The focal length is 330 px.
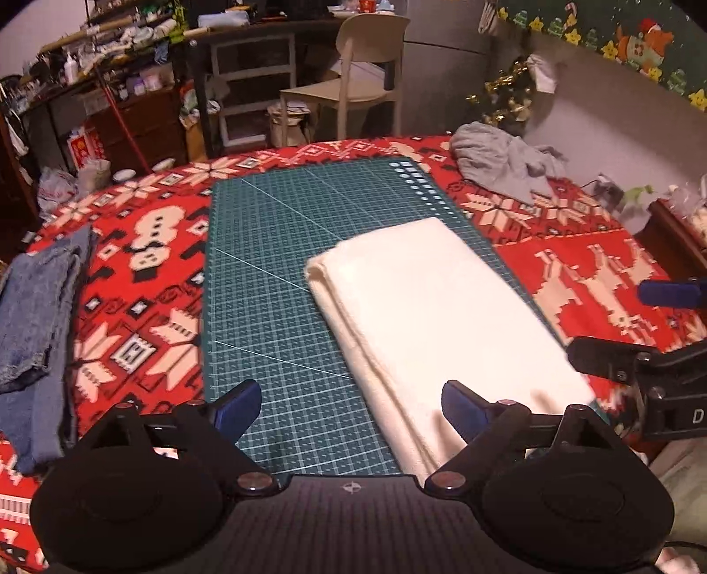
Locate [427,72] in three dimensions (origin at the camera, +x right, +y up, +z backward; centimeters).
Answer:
(36.9, 117.5, -129.5)

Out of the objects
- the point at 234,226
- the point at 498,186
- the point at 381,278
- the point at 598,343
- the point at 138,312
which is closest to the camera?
the point at 598,343

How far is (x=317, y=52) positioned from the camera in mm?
1345

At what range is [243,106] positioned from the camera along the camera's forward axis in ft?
4.967

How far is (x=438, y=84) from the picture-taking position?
4.462 feet

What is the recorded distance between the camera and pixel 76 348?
231mm

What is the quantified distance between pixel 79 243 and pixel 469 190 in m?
0.523

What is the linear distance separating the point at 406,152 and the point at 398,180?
0.114m

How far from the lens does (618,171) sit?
89.1 centimetres

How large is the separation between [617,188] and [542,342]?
123.0 cm

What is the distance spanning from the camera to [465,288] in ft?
0.788

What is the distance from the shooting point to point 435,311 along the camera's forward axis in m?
0.223

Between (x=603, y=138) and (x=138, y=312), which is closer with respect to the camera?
(x=138, y=312)

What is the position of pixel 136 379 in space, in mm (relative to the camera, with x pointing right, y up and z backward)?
(-176, -57, -222)

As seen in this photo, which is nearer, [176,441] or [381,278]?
[176,441]

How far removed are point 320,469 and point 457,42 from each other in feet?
5.969

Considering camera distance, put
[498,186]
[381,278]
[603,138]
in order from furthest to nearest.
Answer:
[603,138], [498,186], [381,278]

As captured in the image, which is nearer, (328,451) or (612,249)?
(328,451)

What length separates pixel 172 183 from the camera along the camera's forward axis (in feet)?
1.393

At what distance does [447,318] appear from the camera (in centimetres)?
22.0

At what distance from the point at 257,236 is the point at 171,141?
1.535m

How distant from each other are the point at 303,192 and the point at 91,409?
34.1cm

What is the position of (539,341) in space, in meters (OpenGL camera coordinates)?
(0.137, -0.024, -0.213)
